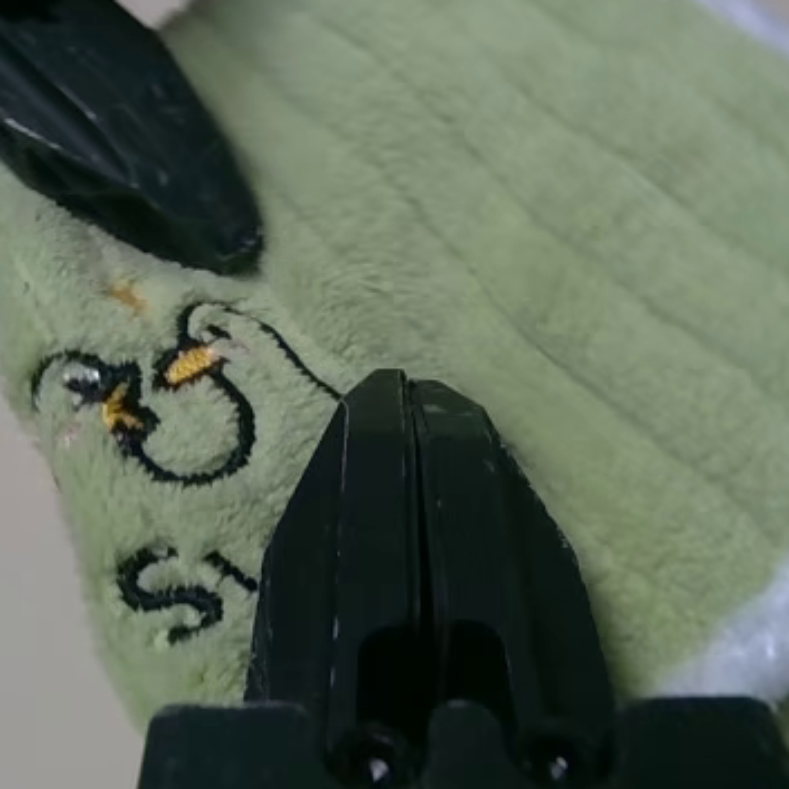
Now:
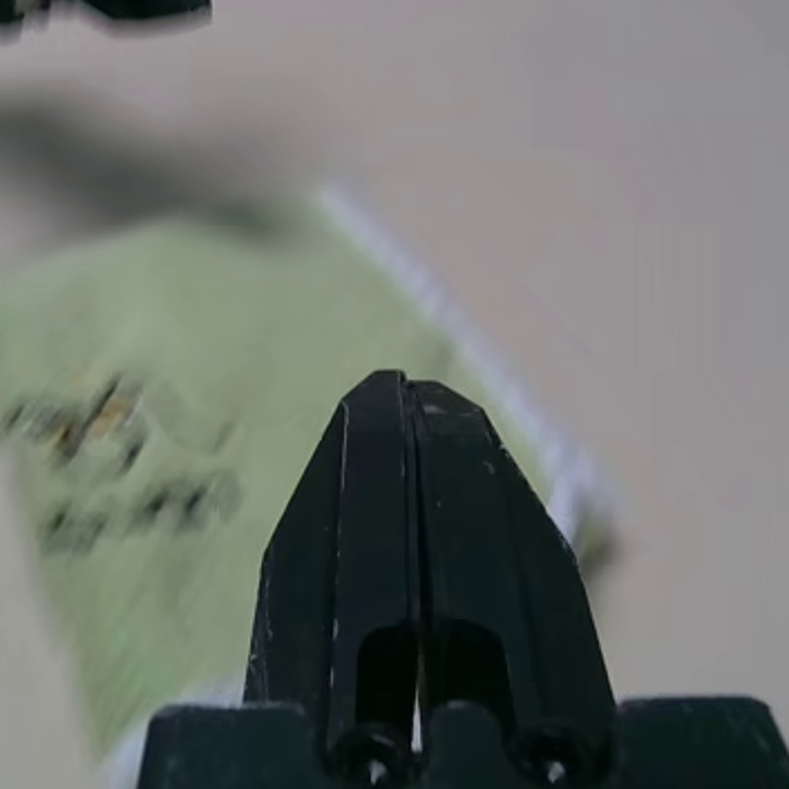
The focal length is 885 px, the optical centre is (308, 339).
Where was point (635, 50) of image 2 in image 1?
out of view
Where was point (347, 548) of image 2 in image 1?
on the gripper
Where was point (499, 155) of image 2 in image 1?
out of view
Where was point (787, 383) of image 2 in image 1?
out of view
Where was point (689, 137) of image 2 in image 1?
out of view
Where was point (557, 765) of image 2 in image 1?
on the gripper
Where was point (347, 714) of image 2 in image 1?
on the gripper
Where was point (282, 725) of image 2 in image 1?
on the gripper
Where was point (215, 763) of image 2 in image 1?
on the gripper
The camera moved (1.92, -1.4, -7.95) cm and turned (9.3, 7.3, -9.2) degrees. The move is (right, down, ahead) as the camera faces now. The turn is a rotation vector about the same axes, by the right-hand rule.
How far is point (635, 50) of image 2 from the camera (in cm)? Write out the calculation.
In image 1: out of view, so can't triangulate
Depth by eye ≈ 49.8 cm
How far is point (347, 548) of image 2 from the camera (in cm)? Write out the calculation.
In image 1: it moves with the camera, so can't triangulate
Depth by eye ≈ 8.7 cm
